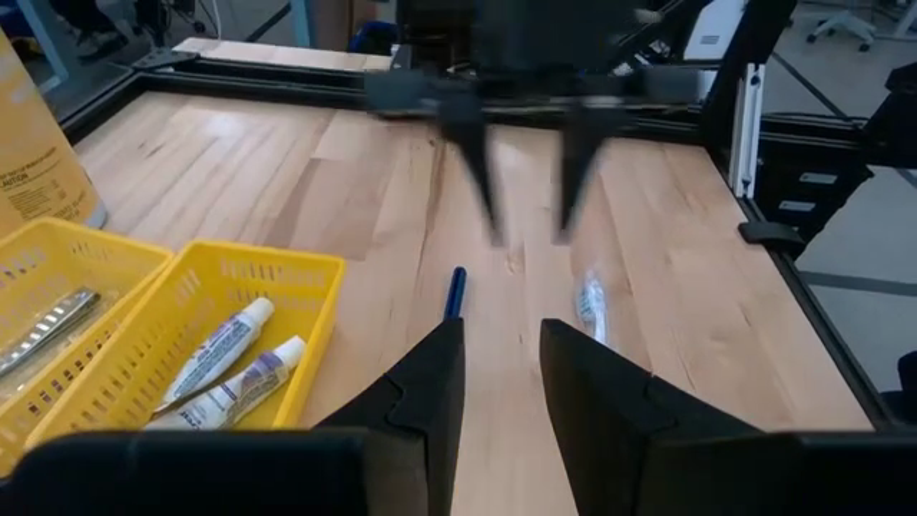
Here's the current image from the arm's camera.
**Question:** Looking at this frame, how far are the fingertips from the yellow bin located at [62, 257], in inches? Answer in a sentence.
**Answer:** Distance from the claw tips to the yellow bin located at [62, 257] is estimated at 14.8 inches.

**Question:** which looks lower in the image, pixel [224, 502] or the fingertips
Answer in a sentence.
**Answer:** In the image, pixel [224, 502] appears lower than the fingertips.

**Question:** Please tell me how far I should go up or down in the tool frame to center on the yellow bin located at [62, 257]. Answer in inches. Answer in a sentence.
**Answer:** For the arm to point straight at the yellow bin located at [62, 257], its up/down shift in the gripper frame is 2.2 inches down.

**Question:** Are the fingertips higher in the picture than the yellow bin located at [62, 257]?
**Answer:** No.

